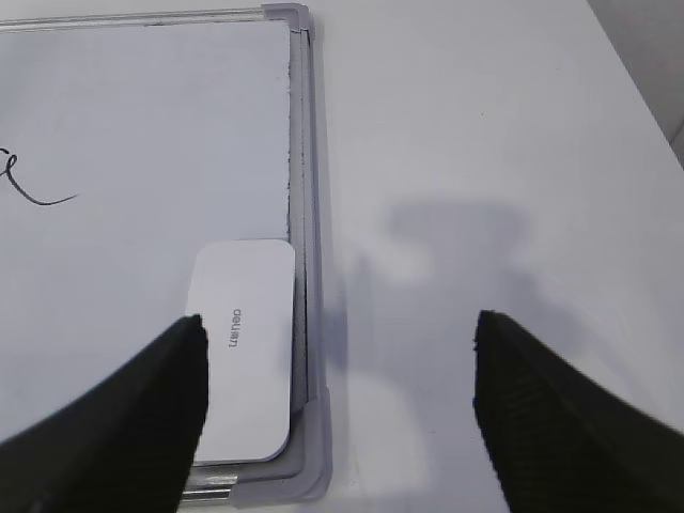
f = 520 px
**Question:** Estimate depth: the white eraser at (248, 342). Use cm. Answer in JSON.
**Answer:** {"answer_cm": 28.1}

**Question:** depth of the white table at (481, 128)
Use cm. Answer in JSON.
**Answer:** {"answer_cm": 43.7}

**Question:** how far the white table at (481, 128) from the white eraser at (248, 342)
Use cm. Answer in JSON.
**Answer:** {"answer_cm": 27.0}

